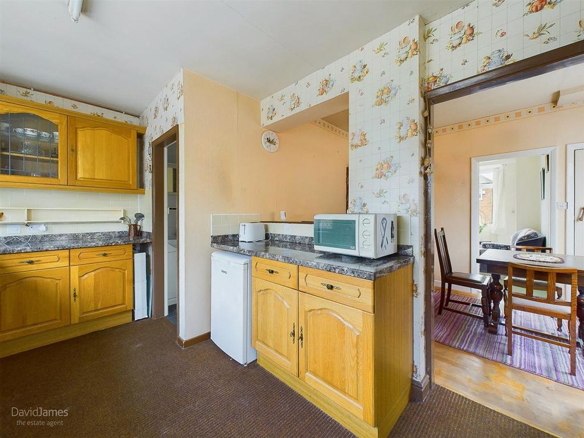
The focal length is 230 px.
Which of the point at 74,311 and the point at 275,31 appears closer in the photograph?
the point at 275,31

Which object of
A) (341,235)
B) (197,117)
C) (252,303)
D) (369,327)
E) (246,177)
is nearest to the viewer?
(369,327)

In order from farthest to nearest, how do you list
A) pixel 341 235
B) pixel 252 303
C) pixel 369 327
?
pixel 252 303 → pixel 341 235 → pixel 369 327

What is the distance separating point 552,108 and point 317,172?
2.85 meters

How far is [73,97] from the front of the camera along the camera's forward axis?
2.53 m

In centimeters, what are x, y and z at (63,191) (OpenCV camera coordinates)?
(-245, -30, 251)

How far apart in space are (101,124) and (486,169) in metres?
7.19

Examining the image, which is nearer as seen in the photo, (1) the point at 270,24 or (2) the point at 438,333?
(1) the point at 270,24

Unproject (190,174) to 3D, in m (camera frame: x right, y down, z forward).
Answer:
(-0.90, -0.39, 2.07)

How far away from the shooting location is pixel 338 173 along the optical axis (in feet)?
12.7

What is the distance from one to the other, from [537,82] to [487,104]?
51 centimetres

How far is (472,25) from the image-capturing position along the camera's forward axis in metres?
1.38

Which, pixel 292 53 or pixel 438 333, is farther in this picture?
pixel 438 333

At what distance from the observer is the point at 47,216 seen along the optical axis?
95.0 inches

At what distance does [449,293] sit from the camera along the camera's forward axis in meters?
2.73

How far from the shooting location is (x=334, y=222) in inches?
56.8

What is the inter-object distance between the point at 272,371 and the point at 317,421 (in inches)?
19.4

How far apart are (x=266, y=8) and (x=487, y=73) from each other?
1.35m

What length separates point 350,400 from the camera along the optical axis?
3.99ft

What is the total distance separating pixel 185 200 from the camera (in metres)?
2.04

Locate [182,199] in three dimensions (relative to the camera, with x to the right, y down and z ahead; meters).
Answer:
(-0.96, -0.17, 2.04)

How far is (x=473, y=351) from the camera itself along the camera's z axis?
6.65ft

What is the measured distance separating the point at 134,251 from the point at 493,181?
7084 millimetres
